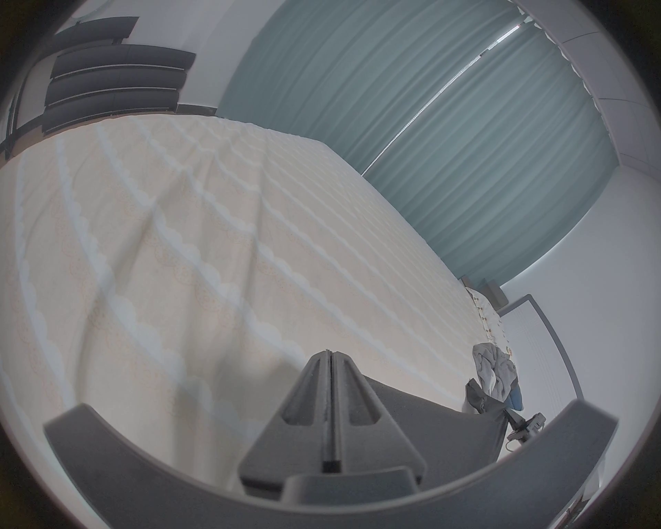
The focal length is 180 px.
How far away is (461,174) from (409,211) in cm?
50.2

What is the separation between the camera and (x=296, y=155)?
51.1 centimetres

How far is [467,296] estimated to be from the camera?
3.463 ft

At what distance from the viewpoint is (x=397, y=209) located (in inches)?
52.89

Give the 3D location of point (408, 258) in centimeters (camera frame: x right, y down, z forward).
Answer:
(26.8, -2.0, 57.2)

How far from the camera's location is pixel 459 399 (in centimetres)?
27.9

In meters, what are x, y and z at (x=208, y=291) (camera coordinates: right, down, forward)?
(-0.106, 0.024, 0.138)

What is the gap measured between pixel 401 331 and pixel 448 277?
852mm

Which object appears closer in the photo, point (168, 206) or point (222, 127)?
point (168, 206)

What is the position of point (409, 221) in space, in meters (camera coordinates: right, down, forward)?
(0.653, -0.351, 1.360)

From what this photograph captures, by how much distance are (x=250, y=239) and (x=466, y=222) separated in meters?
1.610

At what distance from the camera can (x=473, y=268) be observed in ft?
4.559

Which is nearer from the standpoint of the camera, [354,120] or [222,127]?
[222,127]

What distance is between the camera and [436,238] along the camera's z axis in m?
1.357

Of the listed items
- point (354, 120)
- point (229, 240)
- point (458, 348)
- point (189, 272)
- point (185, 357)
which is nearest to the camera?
point (185, 357)

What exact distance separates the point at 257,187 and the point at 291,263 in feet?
0.494

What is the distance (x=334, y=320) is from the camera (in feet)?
0.703

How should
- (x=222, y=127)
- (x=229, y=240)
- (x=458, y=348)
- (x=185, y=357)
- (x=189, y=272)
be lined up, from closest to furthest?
(x=185, y=357) → (x=189, y=272) → (x=229, y=240) → (x=222, y=127) → (x=458, y=348)

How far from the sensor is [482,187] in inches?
40.81

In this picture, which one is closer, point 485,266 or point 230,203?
point 230,203

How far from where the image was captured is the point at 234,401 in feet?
0.336

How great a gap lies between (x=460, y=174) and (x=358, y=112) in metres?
0.897

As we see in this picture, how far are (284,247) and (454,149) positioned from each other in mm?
1472
